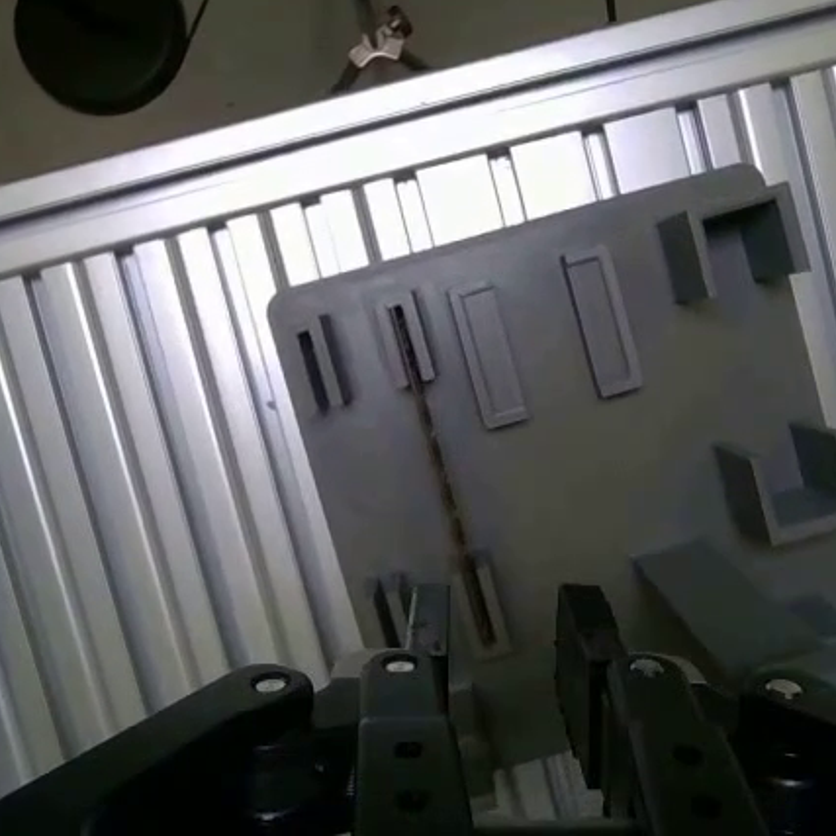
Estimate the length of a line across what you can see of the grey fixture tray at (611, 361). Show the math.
Physical span ≈ 20.4 cm
Edges: (334, 545), (819, 409)
Apparent span = √((819 - 334)² + (545 - 409)²) = 504 px
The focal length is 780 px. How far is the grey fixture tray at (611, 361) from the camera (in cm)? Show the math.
Distance from the camera = focal length · physical span / apparent span = 780 · 20.4 / 504 = 31.6 cm
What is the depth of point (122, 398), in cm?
31.8
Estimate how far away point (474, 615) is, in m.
0.302
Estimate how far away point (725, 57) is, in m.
0.312
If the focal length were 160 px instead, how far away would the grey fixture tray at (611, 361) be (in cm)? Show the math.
Distance from the camera = focal length · physical span / apparent span = 160 · 20.4 / 504 = 6.5 cm
